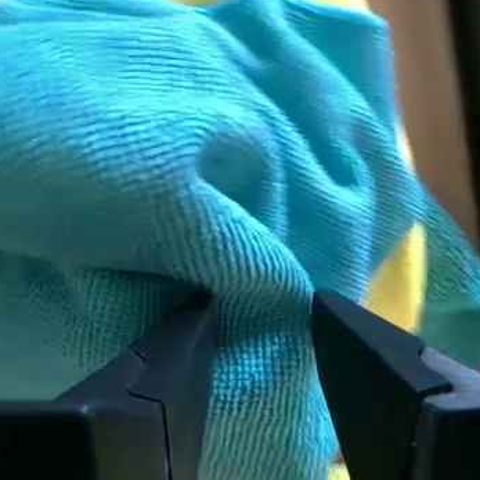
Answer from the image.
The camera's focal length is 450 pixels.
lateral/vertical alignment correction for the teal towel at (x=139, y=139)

I'd say 0.026m to the left and 0.043m up.

